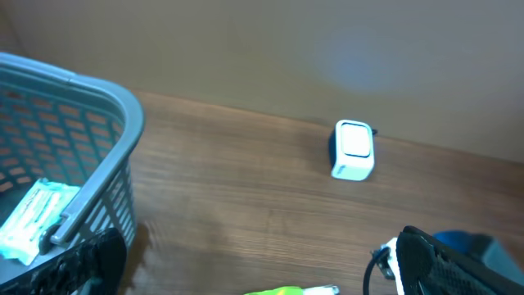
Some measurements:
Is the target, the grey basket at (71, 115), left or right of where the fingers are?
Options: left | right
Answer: left
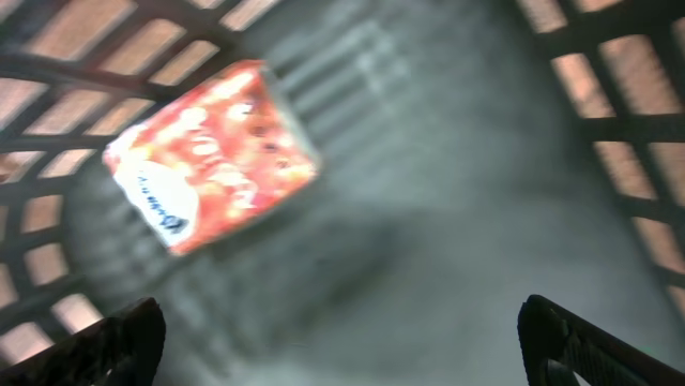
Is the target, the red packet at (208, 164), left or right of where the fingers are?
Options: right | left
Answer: left
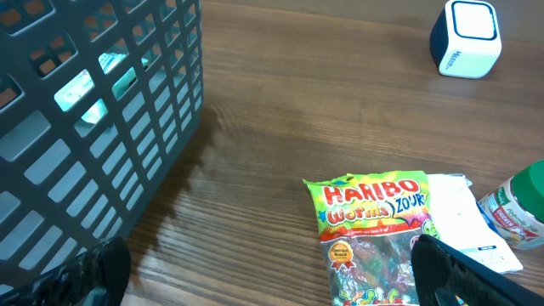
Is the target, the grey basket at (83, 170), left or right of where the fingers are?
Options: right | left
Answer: left
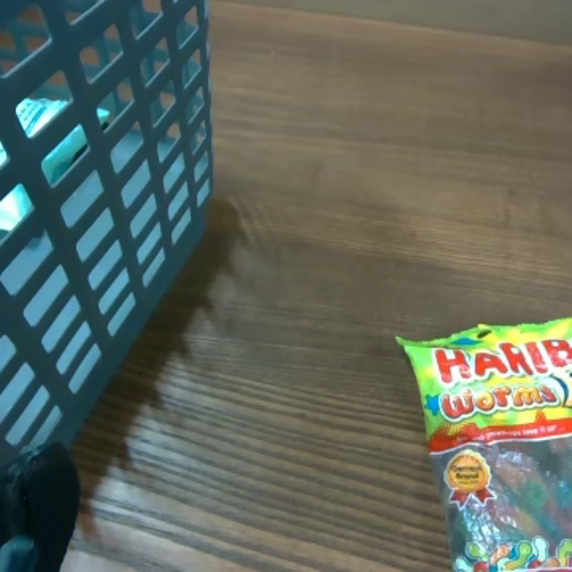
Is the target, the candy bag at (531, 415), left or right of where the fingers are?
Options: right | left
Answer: right
